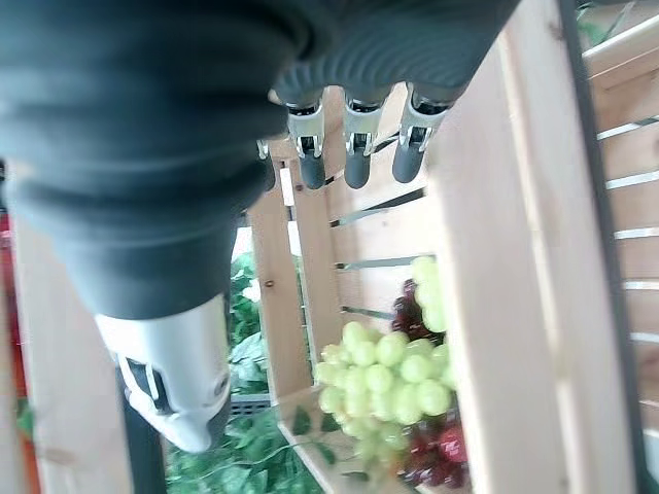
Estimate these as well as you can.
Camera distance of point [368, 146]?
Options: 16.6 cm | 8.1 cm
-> 16.6 cm
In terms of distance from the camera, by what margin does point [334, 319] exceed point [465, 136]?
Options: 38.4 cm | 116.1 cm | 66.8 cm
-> 38.4 cm
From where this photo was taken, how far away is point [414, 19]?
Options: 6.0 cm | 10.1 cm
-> 6.0 cm
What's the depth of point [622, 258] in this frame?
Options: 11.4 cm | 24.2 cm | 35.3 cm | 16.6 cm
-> 16.6 cm
